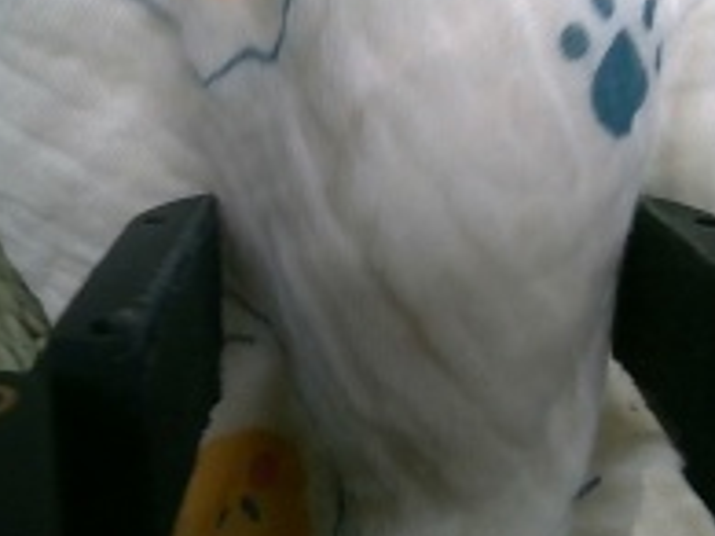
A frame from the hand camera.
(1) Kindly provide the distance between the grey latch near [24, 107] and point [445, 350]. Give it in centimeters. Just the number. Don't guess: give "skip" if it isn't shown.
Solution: skip
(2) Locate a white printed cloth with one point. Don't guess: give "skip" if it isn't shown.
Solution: [397, 38]
